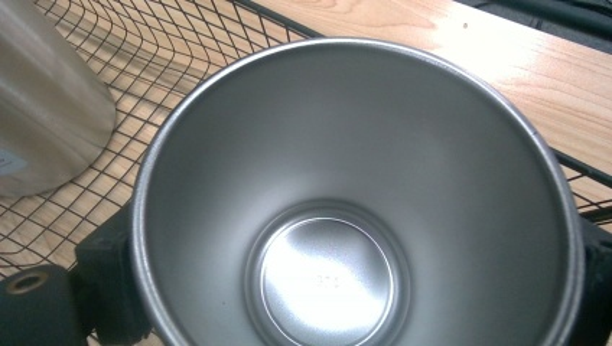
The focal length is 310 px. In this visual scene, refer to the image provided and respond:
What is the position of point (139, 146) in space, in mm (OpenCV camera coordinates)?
(-97, -16, 184)

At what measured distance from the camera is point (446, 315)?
0.089m

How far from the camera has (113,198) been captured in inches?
6.74

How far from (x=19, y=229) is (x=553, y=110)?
31.8 centimetres

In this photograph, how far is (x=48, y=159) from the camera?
152mm

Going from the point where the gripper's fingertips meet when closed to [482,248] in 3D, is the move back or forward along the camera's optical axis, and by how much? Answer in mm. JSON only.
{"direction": "back", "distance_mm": 28}

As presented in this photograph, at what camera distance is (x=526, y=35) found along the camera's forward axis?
22.1 cm

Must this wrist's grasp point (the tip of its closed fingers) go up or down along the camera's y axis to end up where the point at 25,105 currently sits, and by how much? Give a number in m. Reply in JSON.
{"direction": "up", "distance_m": 0.037}

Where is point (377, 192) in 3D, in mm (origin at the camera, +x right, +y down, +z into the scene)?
(26, 7, 113)

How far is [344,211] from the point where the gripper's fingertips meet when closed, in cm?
1.7

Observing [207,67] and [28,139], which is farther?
[207,67]

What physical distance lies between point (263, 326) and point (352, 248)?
0.044 m

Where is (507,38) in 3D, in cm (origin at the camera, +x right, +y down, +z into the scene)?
(14.3, -9.6, 22.0)

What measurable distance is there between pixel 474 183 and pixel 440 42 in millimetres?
169

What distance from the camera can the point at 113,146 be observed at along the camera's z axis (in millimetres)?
183

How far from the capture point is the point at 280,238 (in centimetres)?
12.6

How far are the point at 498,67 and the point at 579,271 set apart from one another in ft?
0.627

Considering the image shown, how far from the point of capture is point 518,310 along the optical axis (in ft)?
0.225

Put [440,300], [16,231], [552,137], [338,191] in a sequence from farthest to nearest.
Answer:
1. [552,137]
2. [16,231]
3. [338,191]
4. [440,300]

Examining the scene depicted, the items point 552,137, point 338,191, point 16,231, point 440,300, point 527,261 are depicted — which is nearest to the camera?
point 527,261

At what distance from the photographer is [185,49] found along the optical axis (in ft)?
0.691

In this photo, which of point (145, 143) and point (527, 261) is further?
point (145, 143)

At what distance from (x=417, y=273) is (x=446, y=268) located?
0.013m

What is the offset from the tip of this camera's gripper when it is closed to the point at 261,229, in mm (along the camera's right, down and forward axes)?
(-25, 13, 6)

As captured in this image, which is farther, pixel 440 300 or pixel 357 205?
pixel 357 205

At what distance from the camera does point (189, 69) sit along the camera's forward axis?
204 mm
